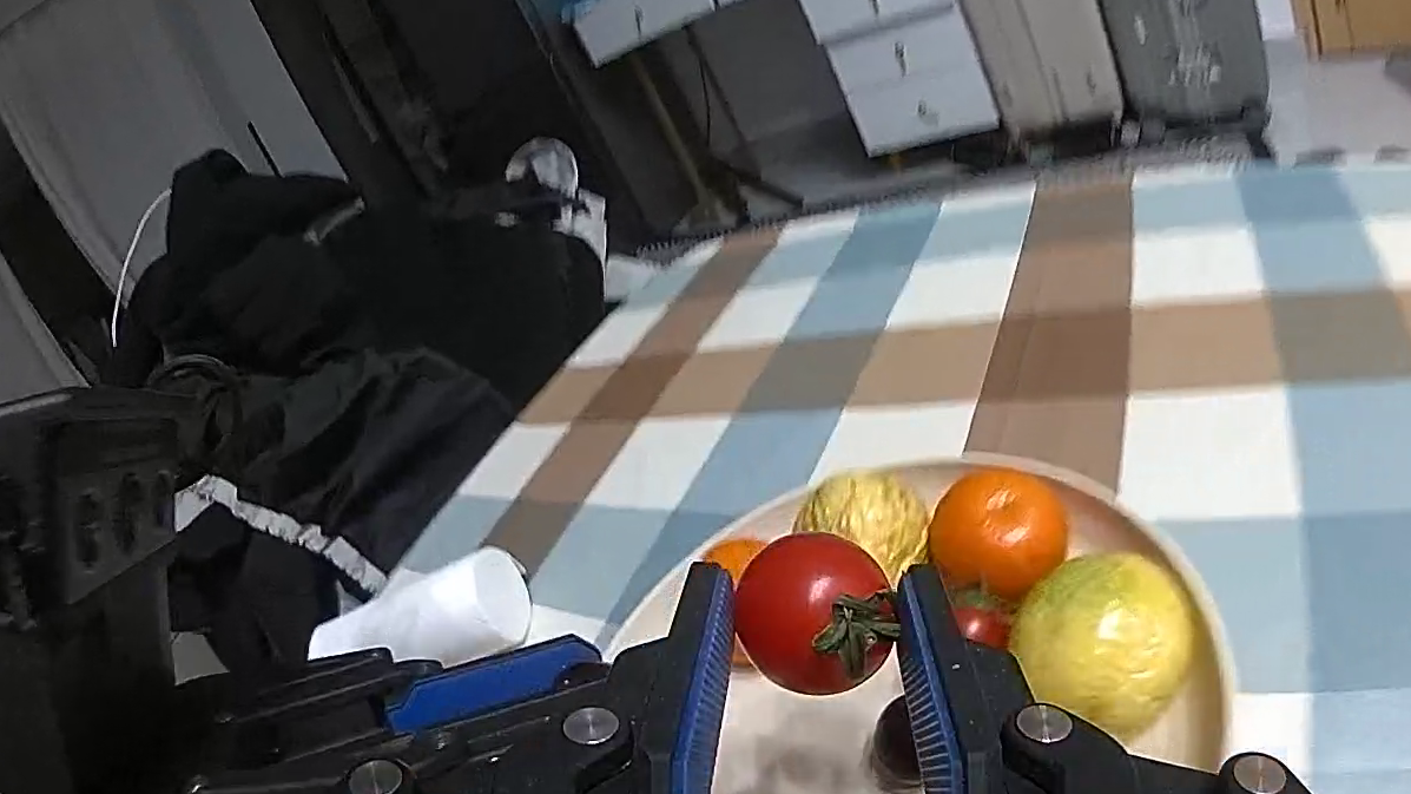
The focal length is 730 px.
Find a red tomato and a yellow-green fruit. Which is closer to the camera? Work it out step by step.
Red tomato: pixel (813, 616), depth: about 12.6 cm
Yellow-green fruit: pixel (1102, 642), depth: about 16.0 cm
Comparison: 12.6 < 16.0
Answer: red tomato
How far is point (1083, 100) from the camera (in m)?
1.754
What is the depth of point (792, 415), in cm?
37.1
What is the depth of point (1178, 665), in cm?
16.0
